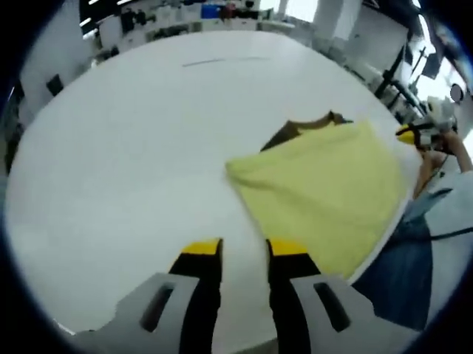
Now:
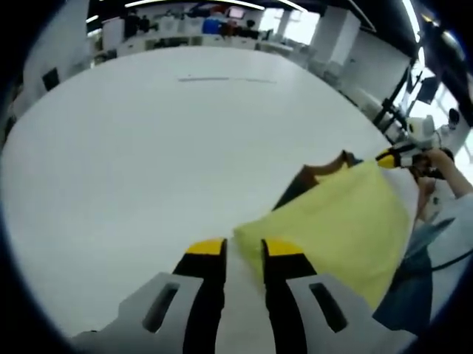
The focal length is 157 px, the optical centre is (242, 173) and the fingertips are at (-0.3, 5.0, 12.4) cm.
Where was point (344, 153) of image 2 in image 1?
[331, 113]
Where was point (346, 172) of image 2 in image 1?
[332, 129]
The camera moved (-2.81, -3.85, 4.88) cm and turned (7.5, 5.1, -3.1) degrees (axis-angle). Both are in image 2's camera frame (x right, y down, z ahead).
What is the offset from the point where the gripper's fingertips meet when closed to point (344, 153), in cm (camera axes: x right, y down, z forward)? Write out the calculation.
Same point in image 1: (331, 113)
Lens distortion: large, but it has little effect on this depth
Corrected for the turn = (331, 113) rotated by (-7.5, -5.1, 3.1) degrees = (313, 142)
Disparity in x = 313 − 344 = -31 px
Pixels from centre = 313 − 242 = 71 px
Depth = (focal length × move right − pixels from centre × move ahead) / disparity = (157 × (-2.81) − 71 × 4.88) / (-31) = (-441.17 − 346.48) / (-31) = -787.65 / (-31) = 25.4 cm
Right of the camera ≈ 19.5 cm
Down from the camera ≈ -3.7 cm
Offset = (right, down, depth) − fingertips = (19.5, -3.7, 25.4) − (-0.3, 5.0, 12.4) = (19.8, -8.7, 13.0) cm
Would closing now pinch that exact spot? no
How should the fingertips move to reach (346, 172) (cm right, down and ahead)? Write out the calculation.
Same point in image 1: (332, 129)
Lens distortion: too large to triangulate
Estimated depth ≈ 21.8 cm
Right of the camera ≈ 17.1 cm
Down from the camera ≈ -0.2 cm
Offset = (right, down, depth) − fingertips = (17.1, -0.2, 21.8) − (-0.3, 5.0, 12.4) = (17.4, -5.2, 9.4) cm
Would closing now pinch that exact spot? no
